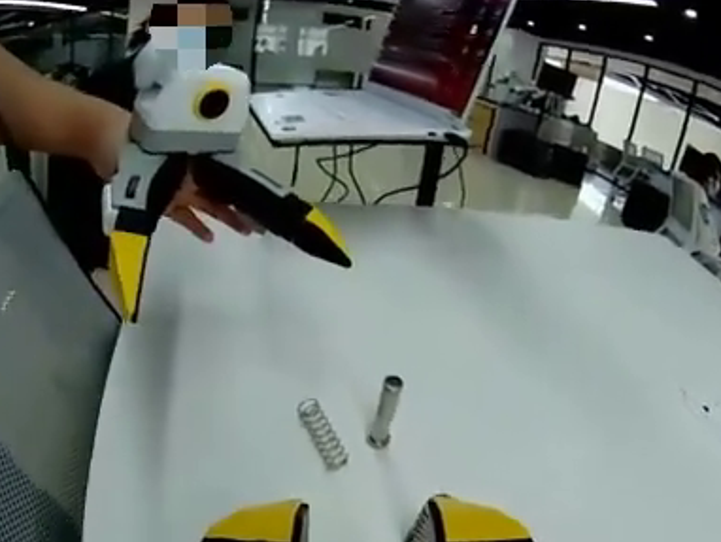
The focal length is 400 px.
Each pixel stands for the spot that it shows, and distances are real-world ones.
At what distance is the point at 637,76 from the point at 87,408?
21.960ft

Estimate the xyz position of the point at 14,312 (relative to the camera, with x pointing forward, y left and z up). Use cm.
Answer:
(20.0, 24.0, -1.7)

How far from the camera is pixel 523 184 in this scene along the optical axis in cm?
427.6

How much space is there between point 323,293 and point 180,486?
24.3 cm

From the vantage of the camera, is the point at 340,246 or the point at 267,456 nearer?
the point at 267,456

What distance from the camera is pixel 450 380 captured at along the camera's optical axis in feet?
1.040

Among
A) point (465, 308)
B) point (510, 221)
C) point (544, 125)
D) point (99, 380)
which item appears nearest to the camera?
point (99, 380)

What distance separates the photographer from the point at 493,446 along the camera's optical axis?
26.0 cm

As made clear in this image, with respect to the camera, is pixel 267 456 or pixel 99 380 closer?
pixel 267 456

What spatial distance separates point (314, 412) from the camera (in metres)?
0.264

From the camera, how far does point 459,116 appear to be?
494 mm

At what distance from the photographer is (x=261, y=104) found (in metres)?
0.589

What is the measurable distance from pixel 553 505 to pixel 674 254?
36.52 inches

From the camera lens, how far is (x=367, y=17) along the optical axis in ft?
15.920

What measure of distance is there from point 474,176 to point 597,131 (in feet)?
8.540

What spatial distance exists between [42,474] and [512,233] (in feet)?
2.255

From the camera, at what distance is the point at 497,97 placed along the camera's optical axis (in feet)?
15.970

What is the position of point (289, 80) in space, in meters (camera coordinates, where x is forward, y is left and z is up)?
(5.083, 0.951, 2.689)

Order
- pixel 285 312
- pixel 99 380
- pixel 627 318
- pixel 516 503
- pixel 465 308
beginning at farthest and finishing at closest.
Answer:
1. pixel 627 318
2. pixel 465 308
3. pixel 285 312
4. pixel 99 380
5. pixel 516 503

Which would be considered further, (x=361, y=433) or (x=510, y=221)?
(x=510, y=221)

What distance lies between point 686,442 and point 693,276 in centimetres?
63.7

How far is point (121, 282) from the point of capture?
0.189m

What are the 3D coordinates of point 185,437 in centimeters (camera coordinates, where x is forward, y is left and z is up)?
(23.4, 11.9, -10.8)
